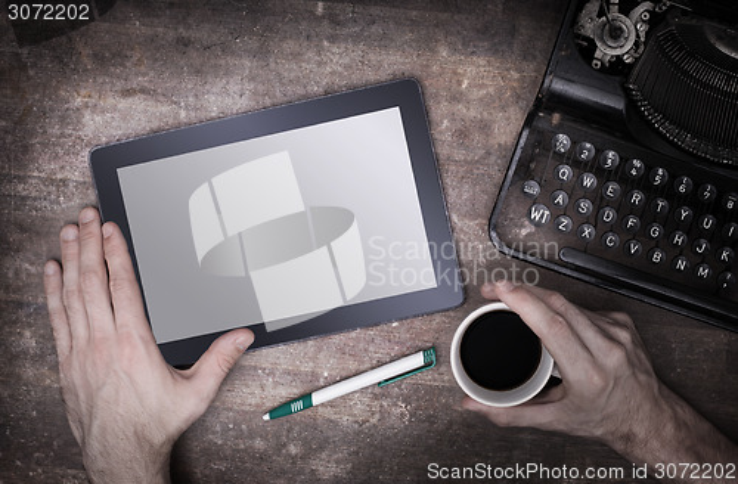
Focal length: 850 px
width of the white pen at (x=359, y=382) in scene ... 0.4in
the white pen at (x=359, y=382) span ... 5.4in
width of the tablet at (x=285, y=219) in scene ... 9.4in
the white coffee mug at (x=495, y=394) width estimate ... 2.8in
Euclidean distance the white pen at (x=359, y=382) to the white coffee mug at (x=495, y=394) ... 4.3in
